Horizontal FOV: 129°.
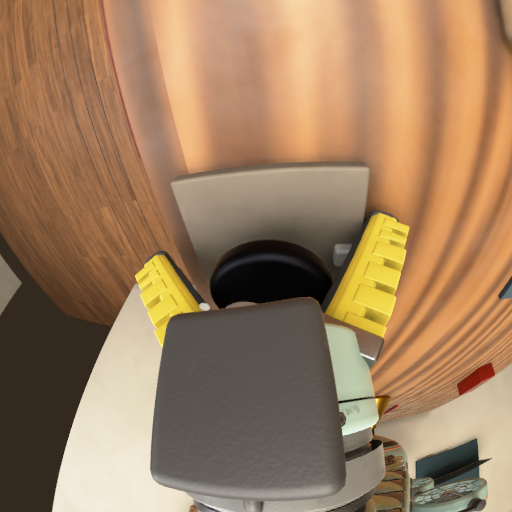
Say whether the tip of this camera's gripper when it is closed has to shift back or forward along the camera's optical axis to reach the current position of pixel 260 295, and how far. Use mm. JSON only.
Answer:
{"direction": "back", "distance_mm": 28}

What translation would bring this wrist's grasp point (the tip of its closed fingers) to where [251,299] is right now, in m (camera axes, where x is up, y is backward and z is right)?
(-0.025, 0.026, -0.009)

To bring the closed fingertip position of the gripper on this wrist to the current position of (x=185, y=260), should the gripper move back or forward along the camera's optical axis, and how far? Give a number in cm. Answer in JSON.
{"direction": "forward", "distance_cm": 2.9}

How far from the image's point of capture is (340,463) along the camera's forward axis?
0.020 m

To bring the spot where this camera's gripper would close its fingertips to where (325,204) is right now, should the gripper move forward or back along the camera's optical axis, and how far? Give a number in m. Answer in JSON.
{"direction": "back", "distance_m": 0.024}

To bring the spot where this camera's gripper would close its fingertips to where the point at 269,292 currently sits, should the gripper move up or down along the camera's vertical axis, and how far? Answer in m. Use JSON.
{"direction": "down", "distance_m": 0.021}

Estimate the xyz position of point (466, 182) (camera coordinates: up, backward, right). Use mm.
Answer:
(44, -89, 126)

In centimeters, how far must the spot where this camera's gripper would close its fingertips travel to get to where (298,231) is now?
2.1

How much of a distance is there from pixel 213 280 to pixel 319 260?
47 mm

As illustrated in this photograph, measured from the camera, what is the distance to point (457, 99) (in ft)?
0.200

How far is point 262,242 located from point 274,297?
0.089ft

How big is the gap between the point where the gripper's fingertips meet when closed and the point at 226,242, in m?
0.024

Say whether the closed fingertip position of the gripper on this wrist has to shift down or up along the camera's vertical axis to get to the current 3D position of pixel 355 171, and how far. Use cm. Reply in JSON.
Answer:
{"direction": "up", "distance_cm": 3.4}

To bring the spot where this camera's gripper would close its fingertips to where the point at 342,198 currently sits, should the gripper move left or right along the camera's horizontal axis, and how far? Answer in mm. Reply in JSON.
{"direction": "right", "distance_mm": 35}

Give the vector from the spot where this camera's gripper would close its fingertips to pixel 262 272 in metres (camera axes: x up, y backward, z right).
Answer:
(-0.011, 0.039, -0.004)

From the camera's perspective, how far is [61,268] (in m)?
2.050

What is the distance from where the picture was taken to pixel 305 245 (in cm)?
12.5

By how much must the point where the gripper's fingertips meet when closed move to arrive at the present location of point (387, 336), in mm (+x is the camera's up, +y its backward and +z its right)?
(-91, -75, 135)

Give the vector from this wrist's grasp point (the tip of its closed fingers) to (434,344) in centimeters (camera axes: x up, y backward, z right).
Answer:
(-12.1, -8.8, 22.9)

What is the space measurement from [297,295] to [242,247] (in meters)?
0.033
